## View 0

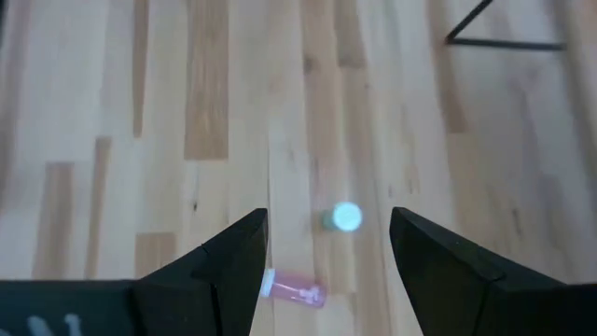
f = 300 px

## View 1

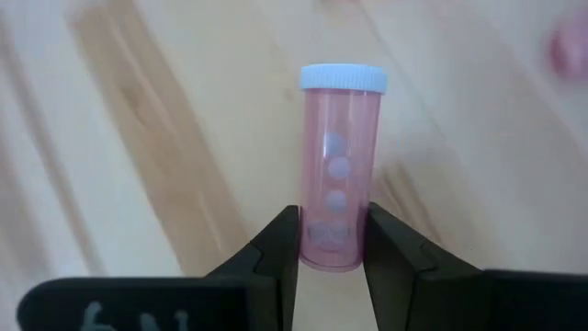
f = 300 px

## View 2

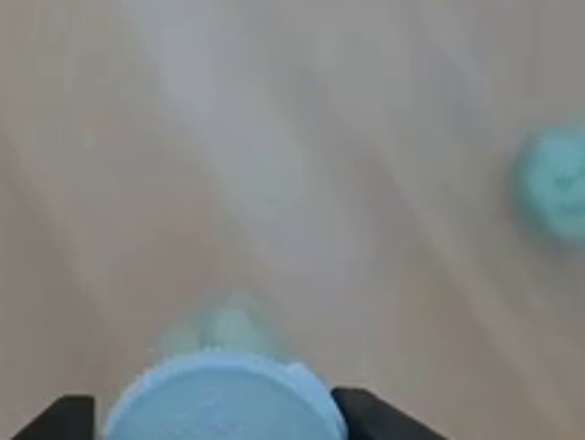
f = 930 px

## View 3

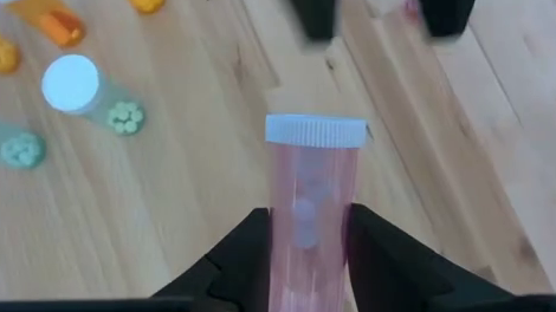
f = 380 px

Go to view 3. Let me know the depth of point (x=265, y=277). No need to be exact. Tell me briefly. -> 85 mm, roughly.
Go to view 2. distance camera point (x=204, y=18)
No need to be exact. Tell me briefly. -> Around 174 mm.
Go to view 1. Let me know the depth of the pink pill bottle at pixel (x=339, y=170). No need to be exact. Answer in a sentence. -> It's roughly 88 mm from the lens.
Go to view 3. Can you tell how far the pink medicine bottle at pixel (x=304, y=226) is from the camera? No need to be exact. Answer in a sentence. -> The pink medicine bottle at pixel (x=304, y=226) sits about 94 mm away.
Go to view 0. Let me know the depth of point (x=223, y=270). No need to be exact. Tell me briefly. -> 63 mm or so.
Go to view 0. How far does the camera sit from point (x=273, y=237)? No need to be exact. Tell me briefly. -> Around 317 mm.
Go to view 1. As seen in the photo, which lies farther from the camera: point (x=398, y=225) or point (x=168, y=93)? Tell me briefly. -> point (x=168, y=93)
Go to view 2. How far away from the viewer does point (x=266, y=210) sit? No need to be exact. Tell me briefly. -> 175 mm from the camera.
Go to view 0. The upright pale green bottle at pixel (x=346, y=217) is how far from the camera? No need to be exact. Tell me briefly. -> Approximately 271 mm.
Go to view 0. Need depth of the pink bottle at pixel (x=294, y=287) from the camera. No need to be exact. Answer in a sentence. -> It's about 300 mm away.
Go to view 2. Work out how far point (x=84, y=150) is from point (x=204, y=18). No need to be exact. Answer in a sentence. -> They're about 33 mm apart.
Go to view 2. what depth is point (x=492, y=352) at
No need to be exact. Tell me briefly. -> Estimated at 179 mm.
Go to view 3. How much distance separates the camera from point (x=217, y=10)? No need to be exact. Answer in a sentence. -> I'd say 398 mm.
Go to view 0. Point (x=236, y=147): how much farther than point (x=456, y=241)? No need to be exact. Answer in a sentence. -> The gap is 252 mm.
